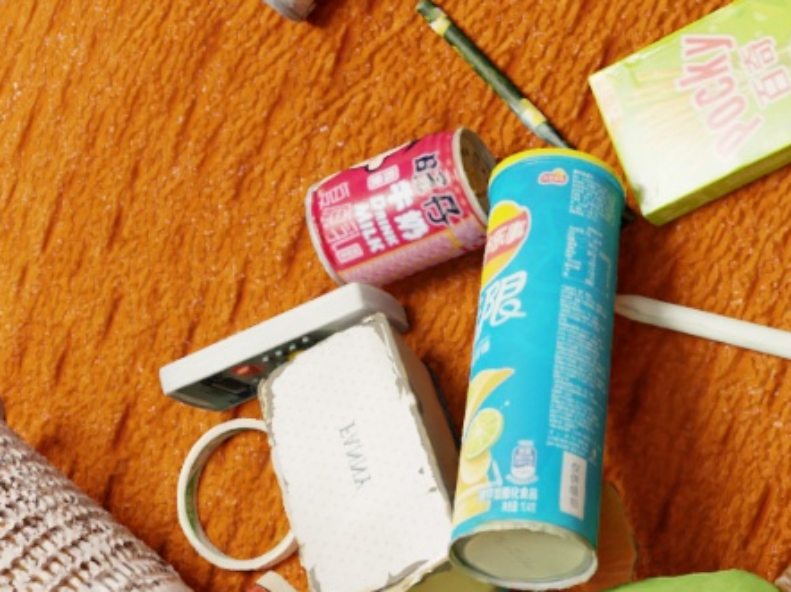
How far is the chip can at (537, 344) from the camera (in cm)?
79.5
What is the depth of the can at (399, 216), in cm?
88.6
